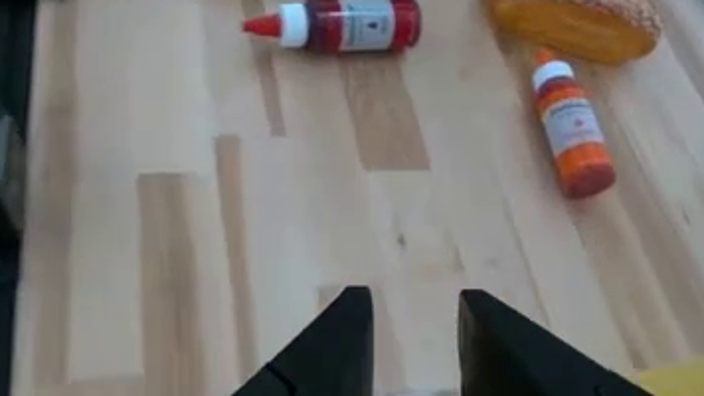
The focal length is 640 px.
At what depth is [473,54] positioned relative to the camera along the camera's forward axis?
18.84 inches

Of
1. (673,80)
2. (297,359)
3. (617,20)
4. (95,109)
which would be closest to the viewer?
(297,359)

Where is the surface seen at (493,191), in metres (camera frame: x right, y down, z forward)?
(0.090, -0.004, 0.408)

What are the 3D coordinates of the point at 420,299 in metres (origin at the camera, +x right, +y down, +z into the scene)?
(0.037, 0.056, 0.350)

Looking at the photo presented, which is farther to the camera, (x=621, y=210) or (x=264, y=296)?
(x=621, y=210)

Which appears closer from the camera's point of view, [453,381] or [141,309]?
[141,309]

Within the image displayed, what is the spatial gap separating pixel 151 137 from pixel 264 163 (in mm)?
65

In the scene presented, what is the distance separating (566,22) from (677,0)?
7.69 inches

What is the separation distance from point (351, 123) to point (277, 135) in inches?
1.94

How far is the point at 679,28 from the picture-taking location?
57.3 cm

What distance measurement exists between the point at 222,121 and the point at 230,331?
0.132m

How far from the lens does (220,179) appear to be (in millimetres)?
360

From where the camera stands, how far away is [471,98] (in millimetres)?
451

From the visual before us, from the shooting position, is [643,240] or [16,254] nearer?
[16,254]

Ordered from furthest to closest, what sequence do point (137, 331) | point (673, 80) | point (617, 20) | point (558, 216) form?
point (673, 80)
point (617, 20)
point (558, 216)
point (137, 331)

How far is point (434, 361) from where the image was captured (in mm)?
332

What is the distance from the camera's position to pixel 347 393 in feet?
0.227

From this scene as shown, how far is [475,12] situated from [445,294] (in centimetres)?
25.4

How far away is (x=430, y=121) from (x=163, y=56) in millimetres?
175

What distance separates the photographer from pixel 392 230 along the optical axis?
371 millimetres

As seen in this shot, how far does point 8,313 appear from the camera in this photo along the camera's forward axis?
290 millimetres

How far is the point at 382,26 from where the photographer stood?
426 mm

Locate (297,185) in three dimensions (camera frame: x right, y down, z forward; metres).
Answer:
(-0.031, -0.007, 0.372)
